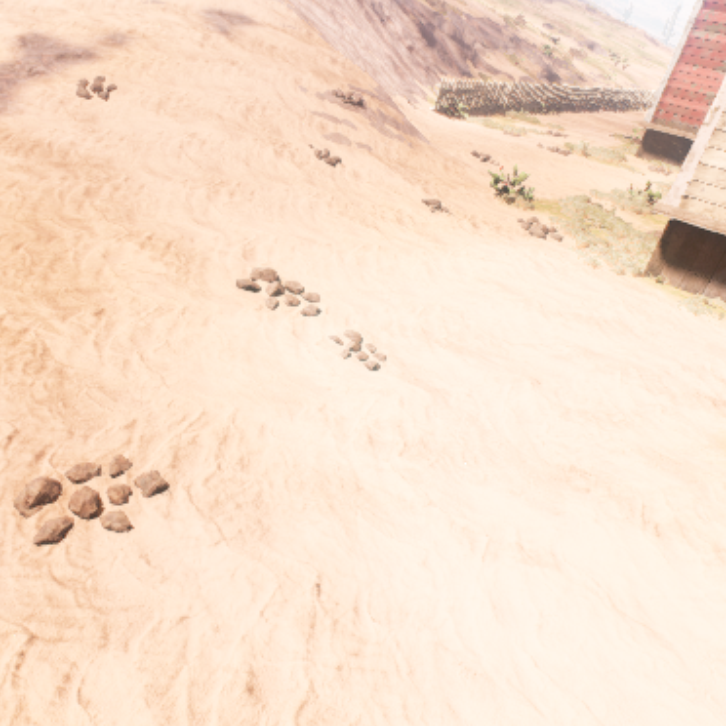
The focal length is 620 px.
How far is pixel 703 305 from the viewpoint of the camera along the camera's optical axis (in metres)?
8.75

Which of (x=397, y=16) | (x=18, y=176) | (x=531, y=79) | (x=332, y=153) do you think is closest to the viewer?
(x=18, y=176)

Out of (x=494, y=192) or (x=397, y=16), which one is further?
(x=397, y=16)

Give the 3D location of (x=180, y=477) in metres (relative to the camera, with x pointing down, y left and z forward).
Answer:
(0.67, 1.10, 3.68)

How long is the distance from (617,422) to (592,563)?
6.10 feet

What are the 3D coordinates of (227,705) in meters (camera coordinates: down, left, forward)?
(1.42, 0.58, 2.68)

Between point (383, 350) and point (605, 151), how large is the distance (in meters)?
15.6

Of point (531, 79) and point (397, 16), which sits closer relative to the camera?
point (397, 16)

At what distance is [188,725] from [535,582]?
2.10 metres

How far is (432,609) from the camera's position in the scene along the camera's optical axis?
3.42 meters

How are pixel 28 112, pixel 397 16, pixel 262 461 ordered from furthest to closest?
pixel 397 16, pixel 28 112, pixel 262 461

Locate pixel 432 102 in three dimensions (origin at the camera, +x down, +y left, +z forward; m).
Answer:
(-8.34, -2.11, 19.65)

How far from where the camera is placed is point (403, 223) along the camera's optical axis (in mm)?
8827

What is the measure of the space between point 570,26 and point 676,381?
1997 inches

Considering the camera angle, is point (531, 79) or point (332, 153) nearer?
point (332, 153)

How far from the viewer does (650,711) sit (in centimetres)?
333

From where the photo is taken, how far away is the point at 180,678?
8.93ft

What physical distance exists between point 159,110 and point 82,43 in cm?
272

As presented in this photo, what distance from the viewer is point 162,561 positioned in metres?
3.18

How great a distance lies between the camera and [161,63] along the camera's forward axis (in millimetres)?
10000

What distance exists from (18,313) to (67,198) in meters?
2.31

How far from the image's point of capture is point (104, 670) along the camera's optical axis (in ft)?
8.63

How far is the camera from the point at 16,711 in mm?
2383
